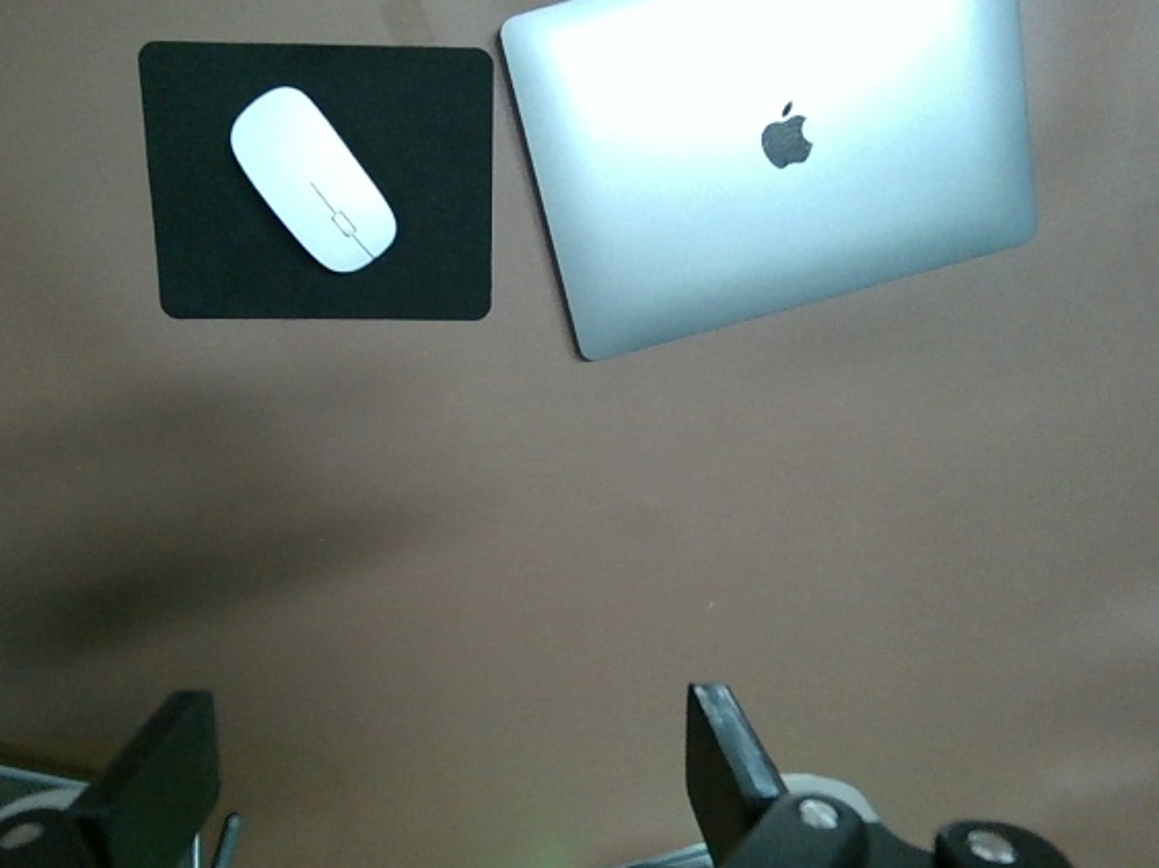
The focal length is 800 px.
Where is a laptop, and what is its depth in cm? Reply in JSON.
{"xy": [773, 128], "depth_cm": 48.0}
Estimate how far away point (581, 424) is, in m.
0.53
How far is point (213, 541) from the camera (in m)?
0.54
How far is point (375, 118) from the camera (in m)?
0.47
